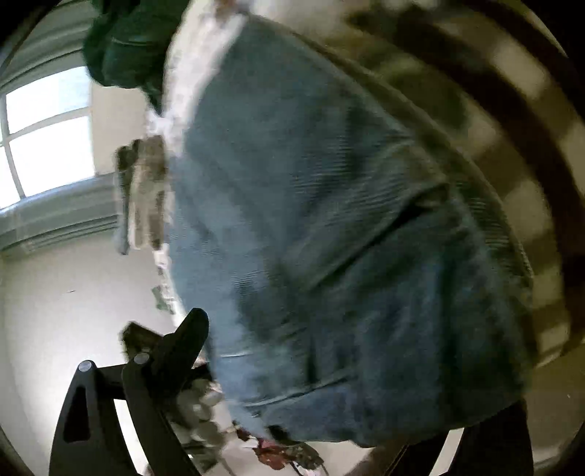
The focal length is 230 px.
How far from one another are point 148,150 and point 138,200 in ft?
0.504

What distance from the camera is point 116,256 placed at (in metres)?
2.018

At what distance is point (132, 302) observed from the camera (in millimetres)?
2033

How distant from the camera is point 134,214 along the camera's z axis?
576 mm

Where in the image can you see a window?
(48, 136)

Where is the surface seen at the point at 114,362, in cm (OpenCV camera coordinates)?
(-201.2, 131.4, 172.0)

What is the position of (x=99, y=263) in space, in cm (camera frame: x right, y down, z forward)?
(-217.2, 19.1, 187.4)

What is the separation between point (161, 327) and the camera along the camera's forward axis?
7.118ft

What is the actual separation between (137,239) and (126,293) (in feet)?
6.525

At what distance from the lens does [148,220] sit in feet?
2.062

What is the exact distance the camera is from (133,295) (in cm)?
205.5

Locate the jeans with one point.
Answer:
[329, 220]

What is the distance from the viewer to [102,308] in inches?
70.90

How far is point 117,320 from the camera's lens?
74.22 inches
